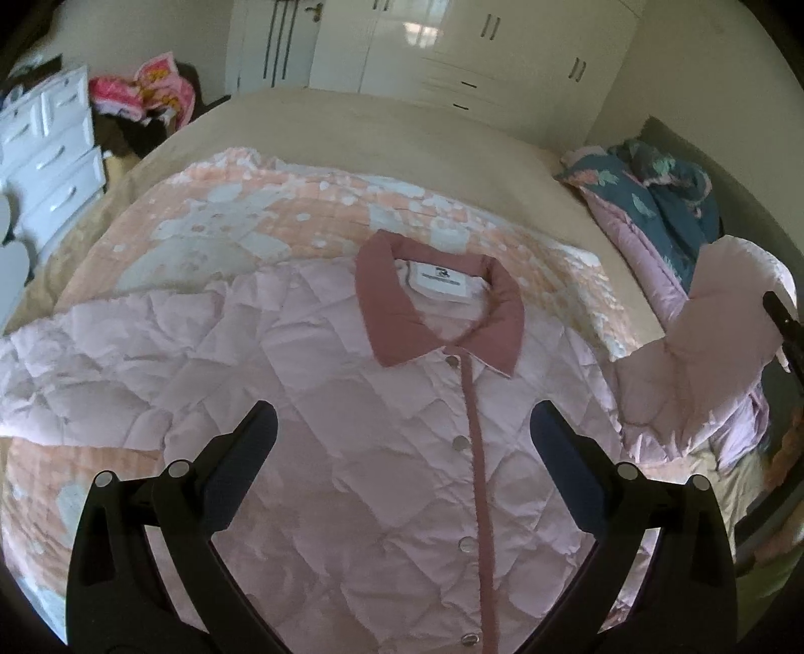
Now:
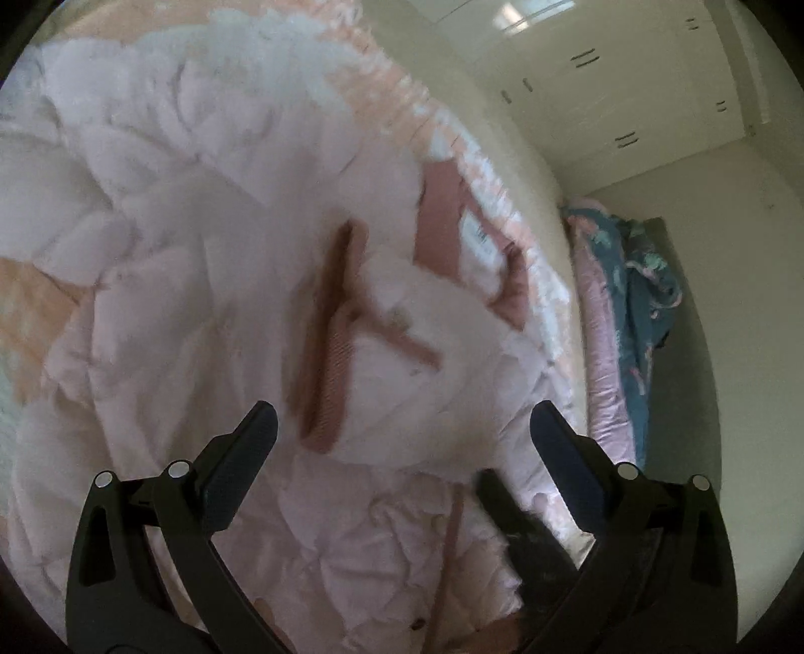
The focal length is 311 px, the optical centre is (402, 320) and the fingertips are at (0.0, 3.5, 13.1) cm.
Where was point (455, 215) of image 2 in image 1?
[402, 274]
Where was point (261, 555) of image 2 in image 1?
[285, 581]
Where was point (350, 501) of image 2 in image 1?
[354, 538]
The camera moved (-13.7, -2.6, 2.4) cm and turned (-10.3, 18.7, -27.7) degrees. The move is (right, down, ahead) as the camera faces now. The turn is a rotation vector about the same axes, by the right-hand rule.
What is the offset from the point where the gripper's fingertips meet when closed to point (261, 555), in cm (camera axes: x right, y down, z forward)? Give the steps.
Match in image 1: (285, 581)
Lens distortion: too large to triangulate
Estimated depth ~ 11.4 cm
Right of the camera ~ -7.3 cm
Down from the camera ~ 12.2 cm
From the fingertips = (right, down, depth) - fingertips = (-7.3, 12.2, 11.4) - (0.0, 3.5, 13.1) = (-7.3, 8.7, -1.7) cm
Would the fingertips close on that exact spot? no
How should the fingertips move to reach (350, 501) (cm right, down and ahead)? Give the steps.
Match in image 1: (354, 538)
Lens distortion: too large to triangulate
Estimated depth ~ 16.8 cm
Right of the camera ~ -3.2 cm
Down from the camera ~ 11.3 cm
From the fingertips = (right, down, depth) - fingertips = (-3.2, 11.3, 16.8) - (0.0, 3.5, 13.1) = (-3.2, 7.8, 3.7) cm
Would the fingertips close on that exact spot? no
